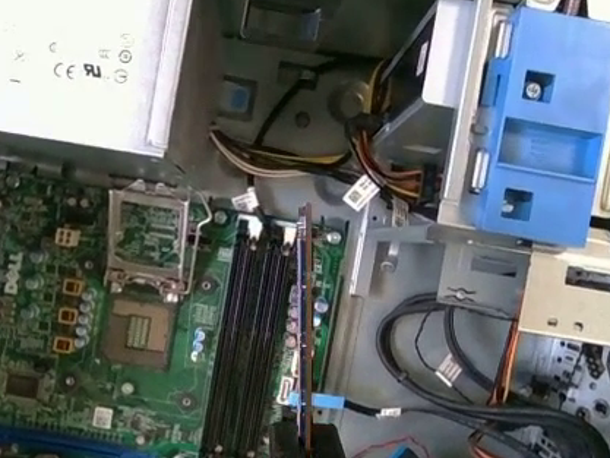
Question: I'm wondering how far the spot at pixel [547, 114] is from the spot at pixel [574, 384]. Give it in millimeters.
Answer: 207

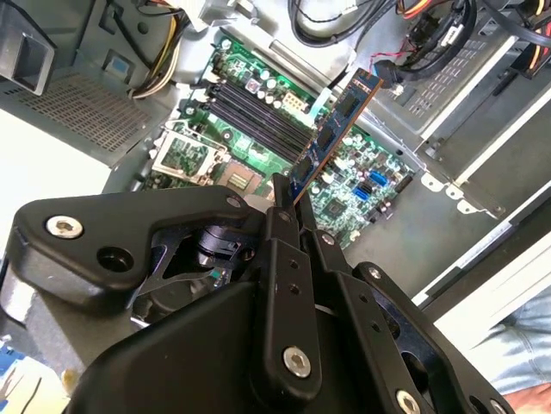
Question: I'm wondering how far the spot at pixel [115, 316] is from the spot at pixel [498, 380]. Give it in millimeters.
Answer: 1025

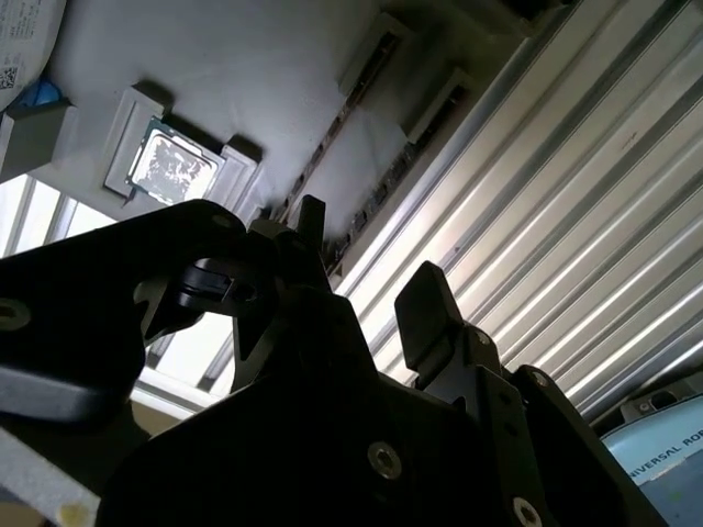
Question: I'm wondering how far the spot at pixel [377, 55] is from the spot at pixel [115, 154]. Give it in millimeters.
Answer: 129

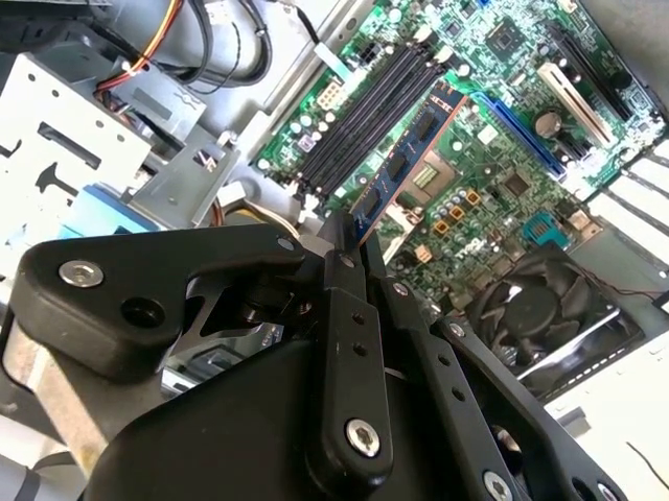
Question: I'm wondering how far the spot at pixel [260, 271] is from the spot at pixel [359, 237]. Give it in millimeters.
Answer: 48

